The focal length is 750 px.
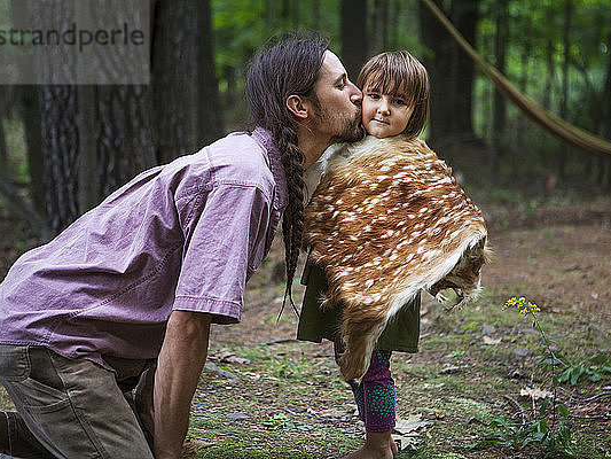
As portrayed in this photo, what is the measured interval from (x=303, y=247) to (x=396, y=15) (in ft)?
31.8

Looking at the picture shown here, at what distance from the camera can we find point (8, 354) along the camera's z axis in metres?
2.06

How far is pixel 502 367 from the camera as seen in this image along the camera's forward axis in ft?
12.0

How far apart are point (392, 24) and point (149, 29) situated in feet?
24.1

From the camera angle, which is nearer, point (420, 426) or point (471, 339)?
point (420, 426)

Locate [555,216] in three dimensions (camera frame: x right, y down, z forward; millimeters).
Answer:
(2803, -148, 8389)

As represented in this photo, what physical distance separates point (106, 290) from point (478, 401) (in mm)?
1876

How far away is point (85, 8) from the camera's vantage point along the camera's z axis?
416cm

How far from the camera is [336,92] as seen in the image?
225 cm

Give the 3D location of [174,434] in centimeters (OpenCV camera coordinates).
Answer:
(-35, 55, 203)

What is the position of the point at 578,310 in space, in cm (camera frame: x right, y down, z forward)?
(163, 48, 447)

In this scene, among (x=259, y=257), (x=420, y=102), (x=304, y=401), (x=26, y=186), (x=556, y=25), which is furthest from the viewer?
(x=556, y=25)

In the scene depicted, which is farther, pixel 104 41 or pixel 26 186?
pixel 26 186

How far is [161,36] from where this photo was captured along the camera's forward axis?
17.0 ft

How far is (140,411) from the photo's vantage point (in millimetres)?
2514

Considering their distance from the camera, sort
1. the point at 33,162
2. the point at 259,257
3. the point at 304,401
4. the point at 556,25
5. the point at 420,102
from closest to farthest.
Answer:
the point at 259,257 → the point at 420,102 → the point at 304,401 → the point at 33,162 → the point at 556,25

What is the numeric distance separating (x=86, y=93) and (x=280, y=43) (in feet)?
7.54

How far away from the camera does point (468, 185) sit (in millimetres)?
10876

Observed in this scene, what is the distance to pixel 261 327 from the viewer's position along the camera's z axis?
4.65 m

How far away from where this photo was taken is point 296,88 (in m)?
2.19

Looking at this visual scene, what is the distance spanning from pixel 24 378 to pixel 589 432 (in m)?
2.07

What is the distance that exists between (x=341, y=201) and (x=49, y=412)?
107cm
